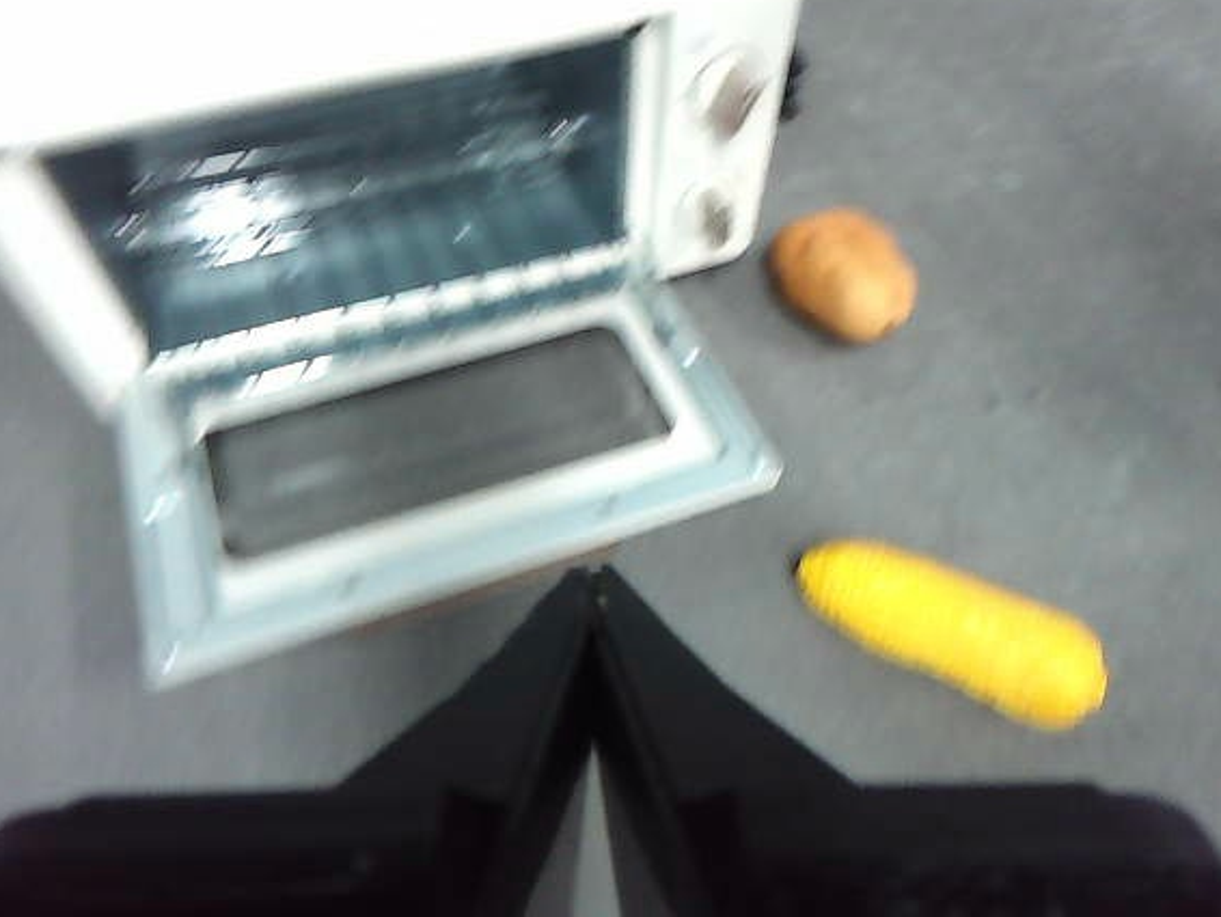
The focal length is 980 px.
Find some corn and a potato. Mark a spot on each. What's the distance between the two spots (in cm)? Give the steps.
Corn: at (952, 628), depth ≈ 43.1 cm
Potato: at (844, 275), depth ≈ 52.8 cm
Gap across the image ≈ 16.9 cm
Depth gap = 52.8 − 43.1 = 9.7 cm
Distance = √(gap across the image² + depth gap²) = √(16.9² + 9.7²) = 19.5 cm
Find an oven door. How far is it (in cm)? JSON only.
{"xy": [447, 447], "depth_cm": 52.3}
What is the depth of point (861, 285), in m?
0.525
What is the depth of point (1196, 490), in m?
0.512
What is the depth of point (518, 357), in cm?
55.8
